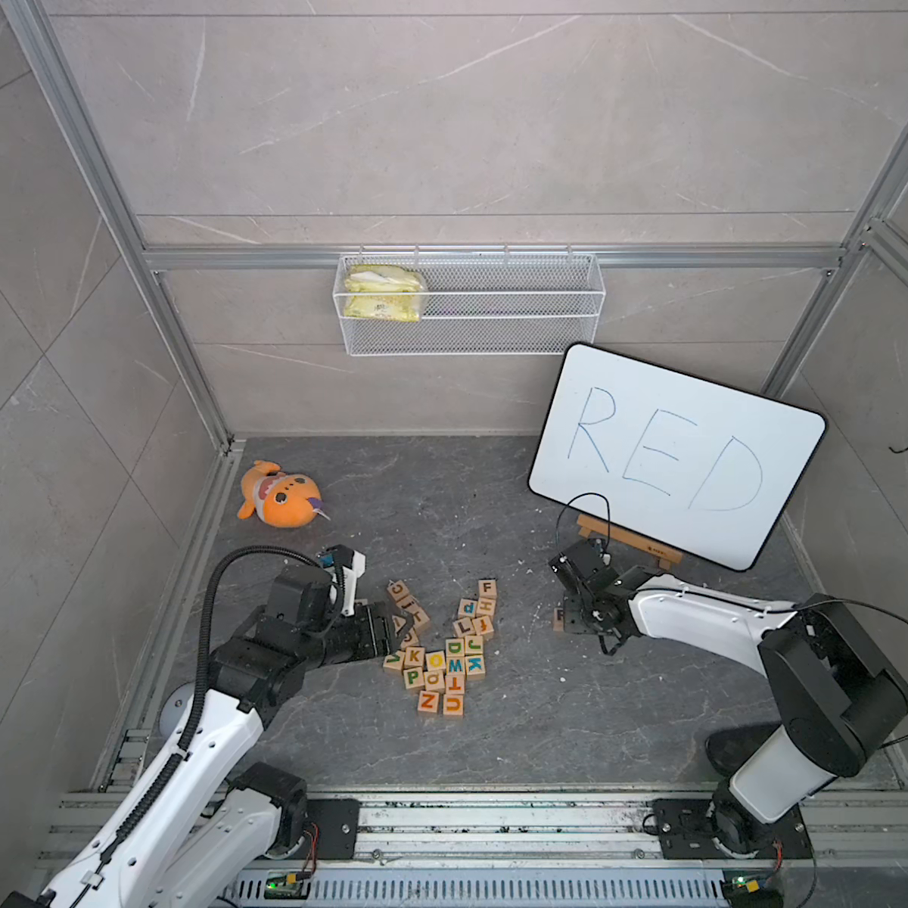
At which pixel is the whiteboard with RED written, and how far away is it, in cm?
(707, 470), 92.2 cm
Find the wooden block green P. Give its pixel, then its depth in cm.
(414, 678), 86.2 cm
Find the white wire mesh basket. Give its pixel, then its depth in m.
(381, 315), 0.882 m
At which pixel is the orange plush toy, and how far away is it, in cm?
(282, 499), 101.1 cm
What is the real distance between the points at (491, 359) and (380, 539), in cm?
42.2
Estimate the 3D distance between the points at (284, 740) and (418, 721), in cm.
20.4
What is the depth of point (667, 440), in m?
0.930
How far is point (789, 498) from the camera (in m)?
0.885
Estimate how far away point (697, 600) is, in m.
0.586
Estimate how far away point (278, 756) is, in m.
0.818
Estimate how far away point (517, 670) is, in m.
0.897
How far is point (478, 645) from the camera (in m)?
0.895
